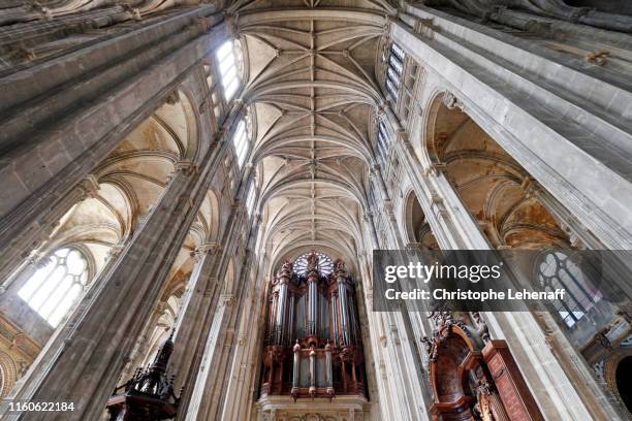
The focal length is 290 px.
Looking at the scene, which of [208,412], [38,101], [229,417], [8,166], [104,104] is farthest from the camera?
[229,417]

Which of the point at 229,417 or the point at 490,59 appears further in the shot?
the point at 229,417

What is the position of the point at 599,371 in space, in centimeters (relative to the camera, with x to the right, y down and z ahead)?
(875, 499, 899)

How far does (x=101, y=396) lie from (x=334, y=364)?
14.1 m

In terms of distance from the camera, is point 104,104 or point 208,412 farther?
point 208,412

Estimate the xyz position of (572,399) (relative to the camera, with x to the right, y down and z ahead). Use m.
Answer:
(3.65, 2.70, 4.15)

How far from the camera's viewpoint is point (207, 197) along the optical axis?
11.4 metres

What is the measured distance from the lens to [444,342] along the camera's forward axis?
25.0 feet

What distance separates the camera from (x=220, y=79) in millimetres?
11203

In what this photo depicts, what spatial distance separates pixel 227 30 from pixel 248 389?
1675cm

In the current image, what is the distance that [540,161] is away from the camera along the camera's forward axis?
4387mm

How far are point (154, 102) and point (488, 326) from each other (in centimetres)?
862

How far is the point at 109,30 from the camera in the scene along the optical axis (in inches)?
233

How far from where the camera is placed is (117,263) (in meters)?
5.97

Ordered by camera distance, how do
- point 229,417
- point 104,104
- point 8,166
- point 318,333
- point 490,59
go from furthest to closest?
point 318,333, point 229,417, point 490,59, point 104,104, point 8,166

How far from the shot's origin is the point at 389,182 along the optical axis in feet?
46.6

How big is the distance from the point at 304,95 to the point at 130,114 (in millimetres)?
12222

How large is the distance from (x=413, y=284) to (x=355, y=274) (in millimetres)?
12860

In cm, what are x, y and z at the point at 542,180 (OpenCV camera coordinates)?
(341, -46, 438)

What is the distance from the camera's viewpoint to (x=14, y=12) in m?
4.63

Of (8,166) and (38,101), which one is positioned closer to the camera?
(8,166)

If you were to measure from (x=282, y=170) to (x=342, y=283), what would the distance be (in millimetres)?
9064

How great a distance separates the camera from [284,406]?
14.9m
